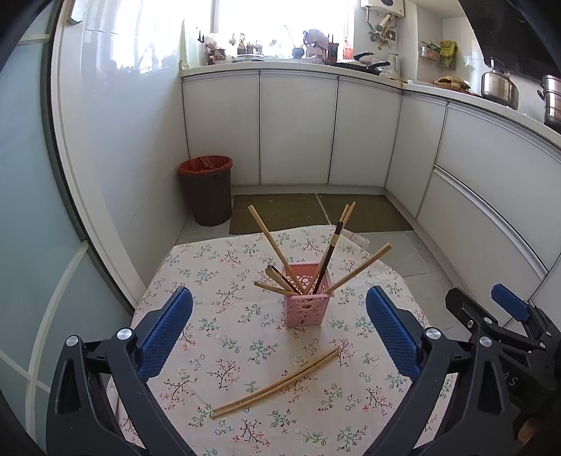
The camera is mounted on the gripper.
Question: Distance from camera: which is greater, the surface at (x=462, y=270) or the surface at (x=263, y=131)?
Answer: surface at (x=263, y=131)

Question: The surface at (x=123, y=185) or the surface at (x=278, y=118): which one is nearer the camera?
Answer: surface at (x=123, y=185)

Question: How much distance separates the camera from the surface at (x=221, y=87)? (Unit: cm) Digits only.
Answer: 87.4

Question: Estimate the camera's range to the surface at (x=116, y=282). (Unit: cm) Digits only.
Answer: 32.8

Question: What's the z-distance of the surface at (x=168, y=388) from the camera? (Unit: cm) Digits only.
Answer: 24.8

